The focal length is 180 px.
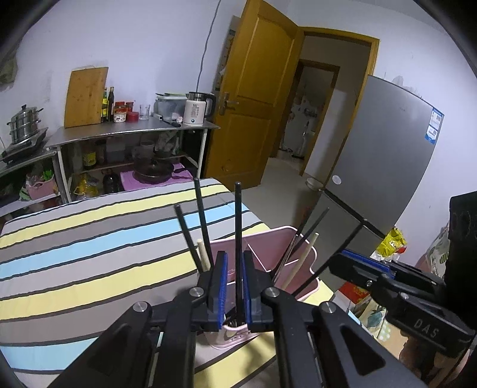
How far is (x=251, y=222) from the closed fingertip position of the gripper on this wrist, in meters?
0.343

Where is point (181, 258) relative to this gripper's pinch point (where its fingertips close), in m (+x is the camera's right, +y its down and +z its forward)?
(-0.105, 0.061, 0.203)

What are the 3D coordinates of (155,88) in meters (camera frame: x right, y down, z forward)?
(-0.648, -0.968, 1.145)

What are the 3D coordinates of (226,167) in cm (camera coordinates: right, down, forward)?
(-8.9, -39.0, 170.5)

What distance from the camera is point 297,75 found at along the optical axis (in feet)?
8.306

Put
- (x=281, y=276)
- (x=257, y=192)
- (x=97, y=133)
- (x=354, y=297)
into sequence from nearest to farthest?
1. (x=281, y=276)
2. (x=97, y=133)
3. (x=354, y=297)
4. (x=257, y=192)

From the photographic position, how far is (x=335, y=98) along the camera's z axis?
211.0 cm

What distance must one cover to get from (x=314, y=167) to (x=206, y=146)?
204.1 centimetres

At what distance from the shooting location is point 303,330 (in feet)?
0.175

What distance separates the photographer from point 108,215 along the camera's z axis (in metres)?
0.363

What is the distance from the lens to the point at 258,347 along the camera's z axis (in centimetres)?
22.3

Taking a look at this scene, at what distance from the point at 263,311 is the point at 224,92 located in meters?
1.456

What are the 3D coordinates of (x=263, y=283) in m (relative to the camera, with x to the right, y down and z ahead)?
(0.014, 0.038, 0.087)

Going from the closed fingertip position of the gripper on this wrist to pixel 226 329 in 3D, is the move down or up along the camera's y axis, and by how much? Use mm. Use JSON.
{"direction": "down", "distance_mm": 89}

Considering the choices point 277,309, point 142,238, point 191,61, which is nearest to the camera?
point 277,309

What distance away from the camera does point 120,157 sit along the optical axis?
1.172 meters

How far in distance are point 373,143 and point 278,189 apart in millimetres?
1603

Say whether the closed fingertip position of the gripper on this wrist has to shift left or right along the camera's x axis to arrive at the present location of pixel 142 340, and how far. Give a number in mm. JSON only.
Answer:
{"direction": "left", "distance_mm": 35}

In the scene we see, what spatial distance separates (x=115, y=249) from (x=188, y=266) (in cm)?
15.4

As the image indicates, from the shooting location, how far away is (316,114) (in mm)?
3209

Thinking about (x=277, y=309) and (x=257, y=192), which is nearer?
(x=277, y=309)

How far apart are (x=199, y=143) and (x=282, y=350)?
5.014ft

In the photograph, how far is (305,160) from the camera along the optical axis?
9.552ft

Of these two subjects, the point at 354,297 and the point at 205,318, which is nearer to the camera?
the point at 205,318

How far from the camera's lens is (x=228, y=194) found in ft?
1.836

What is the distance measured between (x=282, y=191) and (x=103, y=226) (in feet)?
7.114

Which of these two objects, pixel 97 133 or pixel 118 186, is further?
pixel 118 186
